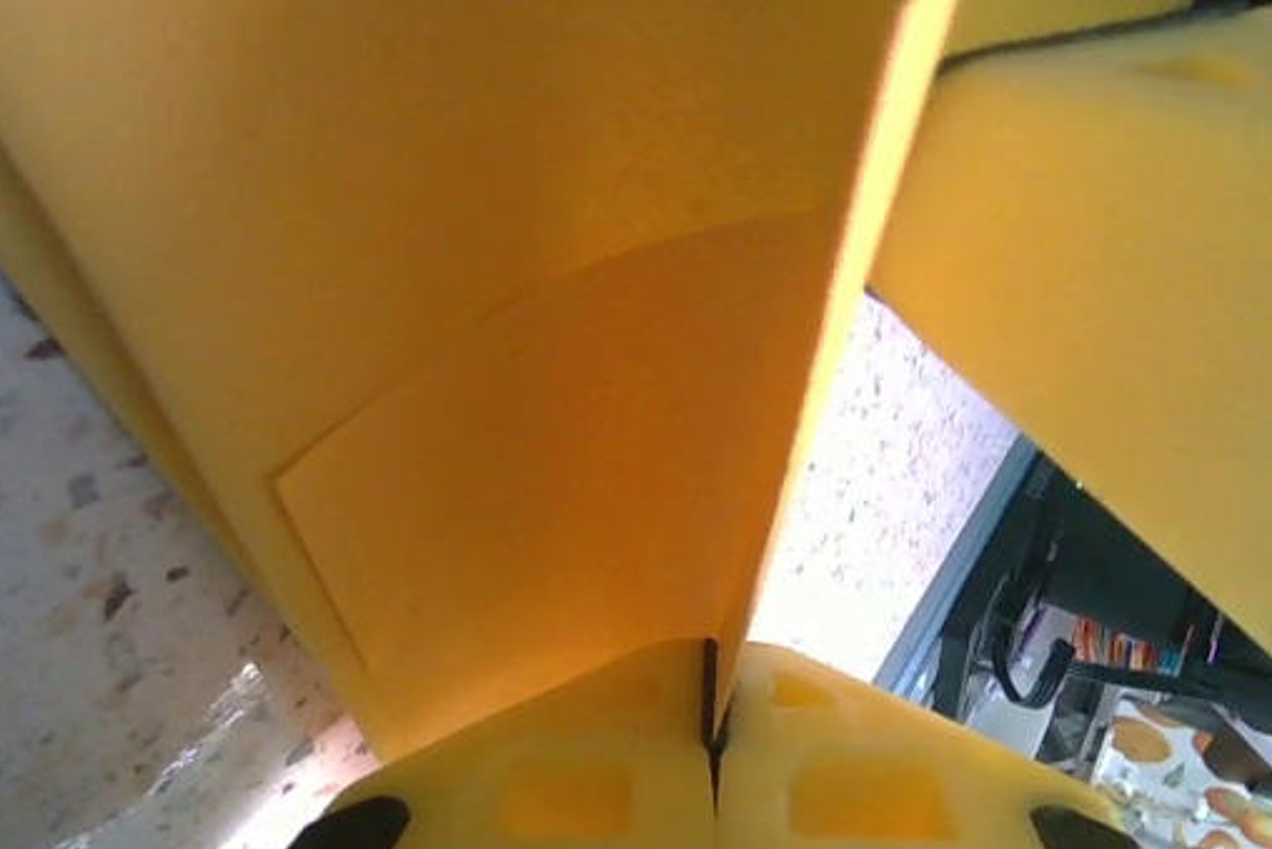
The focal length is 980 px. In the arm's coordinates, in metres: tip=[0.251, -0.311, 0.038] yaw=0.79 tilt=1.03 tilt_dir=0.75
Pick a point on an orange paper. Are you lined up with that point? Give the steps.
Orange paper: at (454, 116)
Going straight down, the gripper lands at: (612, 646)
Error right in the picture ≈ -0.014 m
Error up in the picture ≈ 0.058 m
Picture right, in the arm's axes = (cos(yaw), sin(yaw)) = (cos(0.79), sin(0.79)) = (0.704, 0.710)
Picture up, in the arm's axes = (-sin(yaw), cos(yaw)) = (-0.710, 0.704)
Move = error right · picture right + error up · picture up = -0.014 · (0.704, 0.710) + 0.058 · (-0.710, 0.704) = (-0.051, 0.031) m
Goal = tip + move = (0.251, -0.311) + (-0.051, 0.031) = (0.200, -0.280) m
Length of the move = √((-0.051)² + 0.031²) = 0.060 m
Lined up (within 0.02 m)? 0.060 ≥ 0.02, so no
